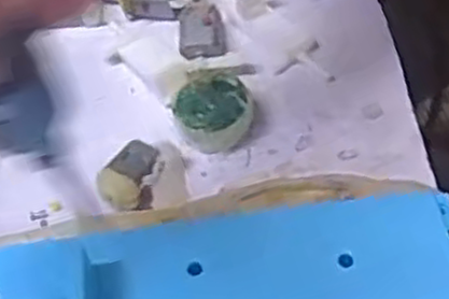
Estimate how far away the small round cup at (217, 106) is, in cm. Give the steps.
Opposite edges: (170, 111), (255, 111)
Physical size ≈ 3.6 cm
Apparent size = 255 − 170 = 85 px
Focal length ≈ 790 px
Depth = focal length × physical size / apparent size = 790 × 3.6 / 85 = 33.5 cm
